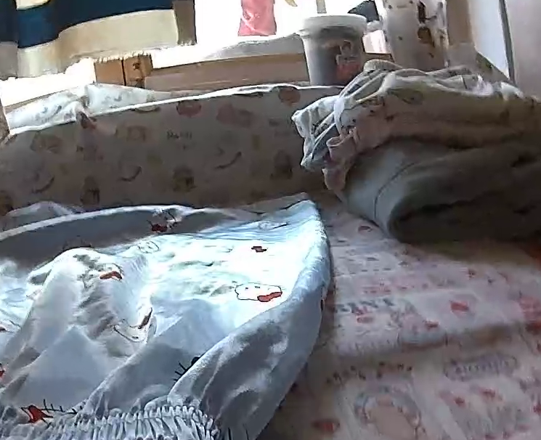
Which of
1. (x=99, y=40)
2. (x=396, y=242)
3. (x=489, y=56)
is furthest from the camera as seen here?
(x=489, y=56)

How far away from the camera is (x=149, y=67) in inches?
27.74

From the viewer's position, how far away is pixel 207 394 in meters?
0.126

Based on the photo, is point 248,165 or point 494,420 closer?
point 494,420

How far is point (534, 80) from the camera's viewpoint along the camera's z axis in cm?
58.0

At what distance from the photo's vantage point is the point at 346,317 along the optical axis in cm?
23.9

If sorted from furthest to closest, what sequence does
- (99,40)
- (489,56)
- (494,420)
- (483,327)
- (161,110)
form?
(489,56) > (161,110) > (99,40) > (483,327) > (494,420)

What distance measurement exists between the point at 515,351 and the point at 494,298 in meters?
0.055

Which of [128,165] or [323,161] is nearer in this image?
[323,161]

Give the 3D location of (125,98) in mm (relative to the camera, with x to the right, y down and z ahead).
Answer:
(-203, -187, 621)

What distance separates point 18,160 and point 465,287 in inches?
21.63

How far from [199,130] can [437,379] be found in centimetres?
46.1

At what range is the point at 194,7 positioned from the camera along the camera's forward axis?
49.9 cm

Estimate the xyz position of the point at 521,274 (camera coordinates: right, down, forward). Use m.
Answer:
(0.183, 0.029, 0.288)

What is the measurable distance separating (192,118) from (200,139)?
1.17 inches

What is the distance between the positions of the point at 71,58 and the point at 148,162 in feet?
0.566

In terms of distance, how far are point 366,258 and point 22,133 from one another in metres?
0.475

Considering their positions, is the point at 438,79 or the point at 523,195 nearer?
the point at 523,195

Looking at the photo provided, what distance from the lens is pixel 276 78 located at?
0.717m

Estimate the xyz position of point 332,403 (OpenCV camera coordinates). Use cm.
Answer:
(2.8, 7.5, 17.6)

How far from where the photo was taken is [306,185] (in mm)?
616

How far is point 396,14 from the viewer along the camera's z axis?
57.6 centimetres

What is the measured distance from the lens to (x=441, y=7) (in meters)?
0.567
